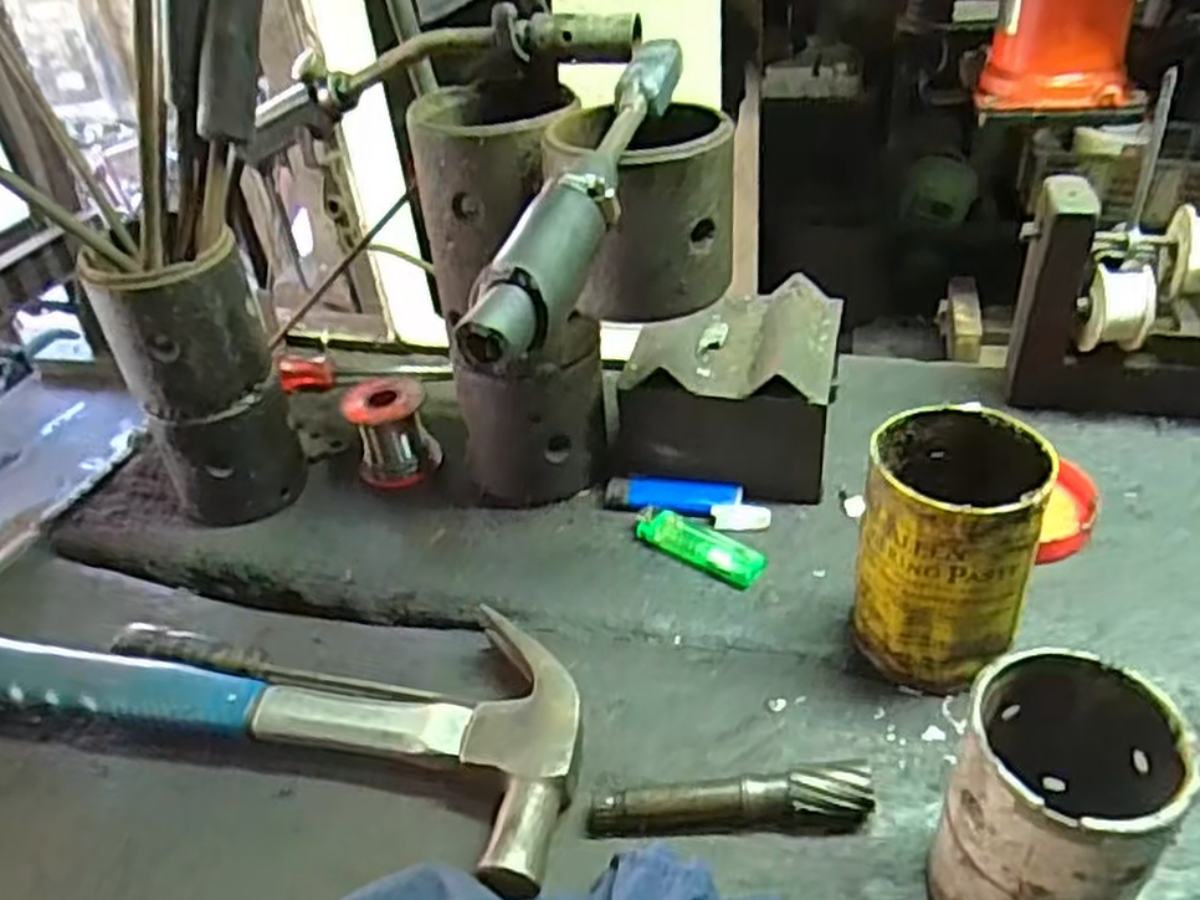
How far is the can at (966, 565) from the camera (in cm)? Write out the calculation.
Edge pixels: (974, 402), (902, 685)
Real span ≈ 13.4 cm
Apparent span = sqrt((974 - 902)^2 + (685 - 402)^2) = 292 px
Focal length ≈ 950 px
Depth = focal length * real span / apparent span = 950 * 13.4 / 292 = 43.6 cm
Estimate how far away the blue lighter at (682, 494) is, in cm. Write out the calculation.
Edge pixels: (605, 489), (742, 500)
Real span ≈ 8.1 cm
Apparent span = sqrt((742 - 605)^2 + (500 - 489)^2) = 137 px
Depth = focal length * real span / apparent span = 950 * 8.1 / 137 = 56.2 cm
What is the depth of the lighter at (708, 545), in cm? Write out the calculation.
Edge pixels: (638, 516), (761, 575)
Real span ≈ 7.6 cm
Apparent span = sqrt((761 - 638)^2 + (575 - 516)^2) = 136 px
Depth = focal length * real span / apparent span = 950 * 7.6 / 136 = 53.1 cm
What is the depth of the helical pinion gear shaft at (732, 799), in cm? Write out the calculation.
Edge pixels: (586, 820), (875, 793)
Real span ≈ 12.1 cm
Apparent span = sqrt((875 - 586)^2 + (820 - 793)^2) = 290 px
Depth = focal length * real span / apparent span = 950 * 12.1 / 290 = 39.6 cm
